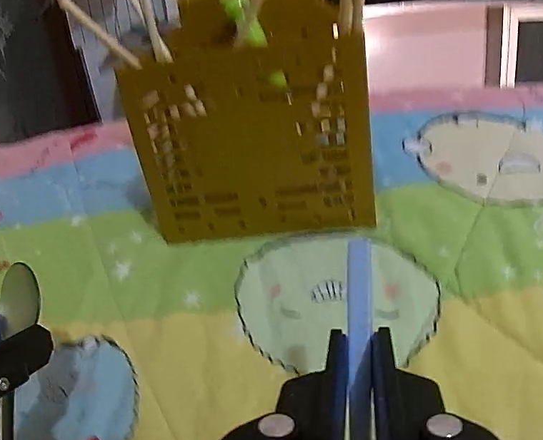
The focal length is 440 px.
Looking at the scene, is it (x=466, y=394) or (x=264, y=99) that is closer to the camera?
(x=466, y=394)

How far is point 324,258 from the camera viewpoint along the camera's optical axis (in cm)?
26.8

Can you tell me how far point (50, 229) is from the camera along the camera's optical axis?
36.4 cm

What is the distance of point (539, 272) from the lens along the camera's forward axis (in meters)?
0.217

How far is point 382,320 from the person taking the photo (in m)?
0.222

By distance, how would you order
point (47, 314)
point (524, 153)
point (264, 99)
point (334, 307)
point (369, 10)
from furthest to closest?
point (369, 10)
point (524, 153)
point (47, 314)
point (264, 99)
point (334, 307)

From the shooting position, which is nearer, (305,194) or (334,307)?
(334,307)

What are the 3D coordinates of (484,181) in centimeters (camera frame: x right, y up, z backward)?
(15.7, 3.0, -29.9)

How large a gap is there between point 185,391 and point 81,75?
5.365 feet

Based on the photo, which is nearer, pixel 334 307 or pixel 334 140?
pixel 334 307

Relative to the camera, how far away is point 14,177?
1.579 feet

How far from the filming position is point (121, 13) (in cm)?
144.6

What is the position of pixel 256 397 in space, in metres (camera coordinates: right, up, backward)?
(-0.010, -0.085, -0.200)

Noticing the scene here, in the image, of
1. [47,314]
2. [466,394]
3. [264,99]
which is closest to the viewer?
[466,394]

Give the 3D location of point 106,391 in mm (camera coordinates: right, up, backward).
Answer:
(-93, -91, -216)

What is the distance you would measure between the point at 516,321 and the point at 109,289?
0.826 ft

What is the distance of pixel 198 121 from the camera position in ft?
0.870

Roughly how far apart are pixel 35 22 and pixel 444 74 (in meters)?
1.508

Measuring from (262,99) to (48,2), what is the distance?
1.579 m

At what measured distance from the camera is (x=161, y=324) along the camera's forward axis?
0.816 ft

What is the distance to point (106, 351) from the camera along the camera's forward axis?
240 millimetres

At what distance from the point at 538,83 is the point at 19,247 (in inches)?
63.97

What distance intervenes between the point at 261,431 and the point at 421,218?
0.237 m
